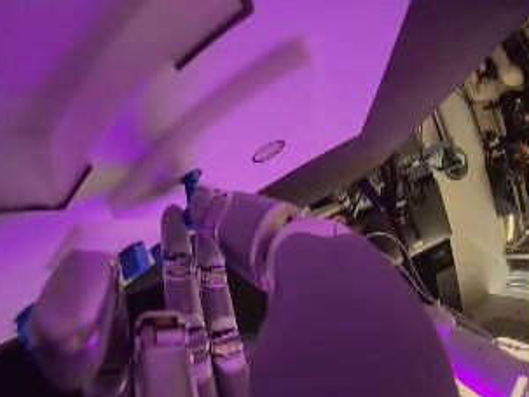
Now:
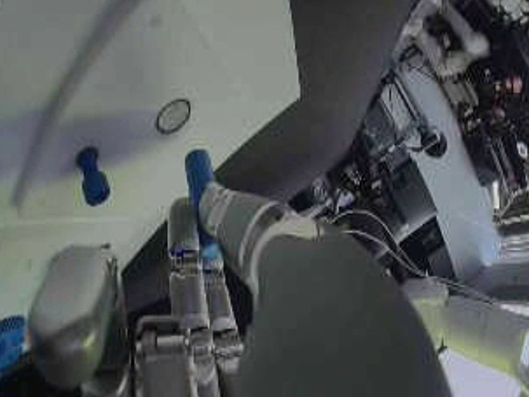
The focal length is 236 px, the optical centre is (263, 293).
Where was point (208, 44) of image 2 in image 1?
[316, 100]
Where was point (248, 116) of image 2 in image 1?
[317, 147]
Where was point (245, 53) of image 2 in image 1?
[337, 106]
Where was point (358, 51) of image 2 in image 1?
[418, 102]
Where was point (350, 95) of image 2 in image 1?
[397, 130]
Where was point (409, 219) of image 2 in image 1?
[423, 236]
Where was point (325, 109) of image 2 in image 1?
[374, 140]
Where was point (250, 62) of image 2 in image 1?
[337, 112]
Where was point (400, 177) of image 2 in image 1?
[420, 193]
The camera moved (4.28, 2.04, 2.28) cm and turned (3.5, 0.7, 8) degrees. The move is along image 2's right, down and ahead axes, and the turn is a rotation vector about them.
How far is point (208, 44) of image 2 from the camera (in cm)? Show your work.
Same point in image 1: (316, 100)
Lens distortion: too large to triangulate
Estimated depth ≈ 9.1 cm
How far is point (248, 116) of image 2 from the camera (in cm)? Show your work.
Same point in image 1: (317, 147)
Lens distortion: too large to triangulate
Estimated depth ≈ 17.4 cm
